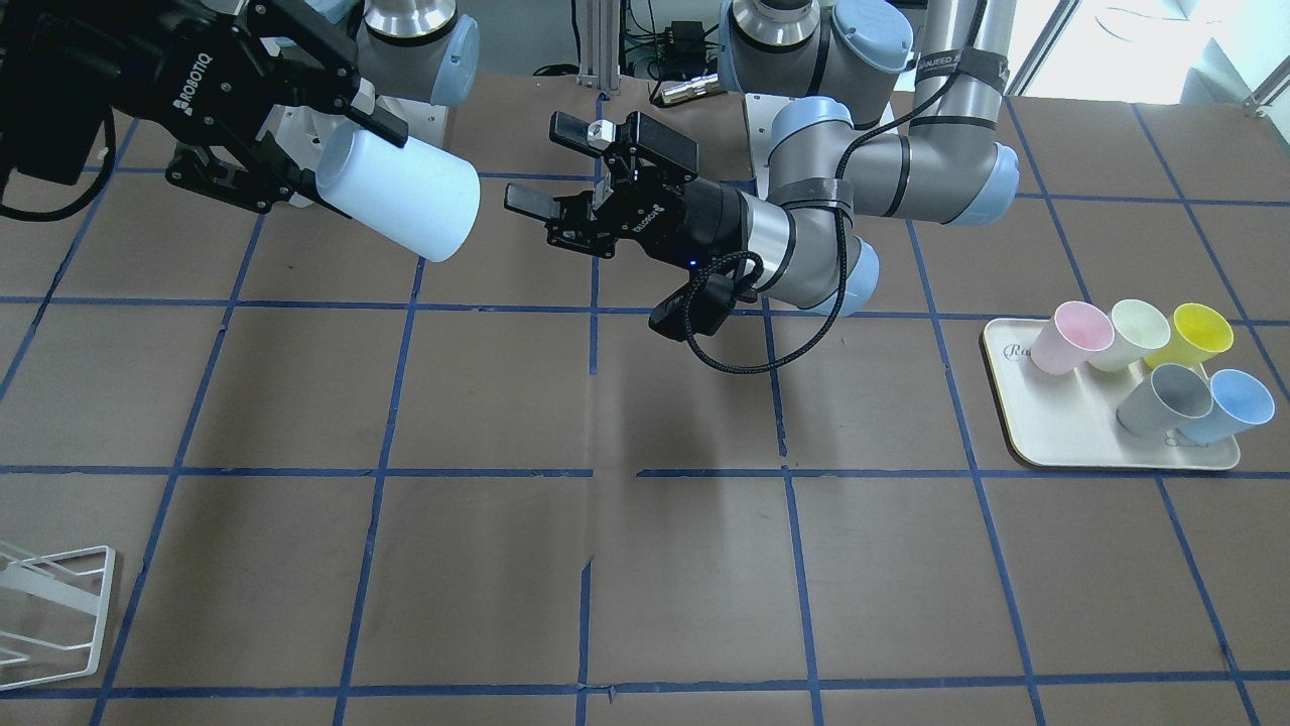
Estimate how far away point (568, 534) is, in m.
0.811
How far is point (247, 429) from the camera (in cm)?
86.4
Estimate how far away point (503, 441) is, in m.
0.868
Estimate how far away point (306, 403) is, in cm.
87.6
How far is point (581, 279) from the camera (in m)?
0.994
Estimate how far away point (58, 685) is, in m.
0.709
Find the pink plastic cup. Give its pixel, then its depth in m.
(1075, 332), 0.933 m
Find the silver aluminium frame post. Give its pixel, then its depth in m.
(600, 35), 1.111 m
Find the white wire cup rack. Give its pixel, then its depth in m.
(78, 582), 0.758 m
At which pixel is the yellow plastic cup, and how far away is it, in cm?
(1197, 332), 93.2 cm
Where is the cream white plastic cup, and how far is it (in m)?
(1139, 329), 0.929 m
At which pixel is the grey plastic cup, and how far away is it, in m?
(1162, 402), 0.862 m
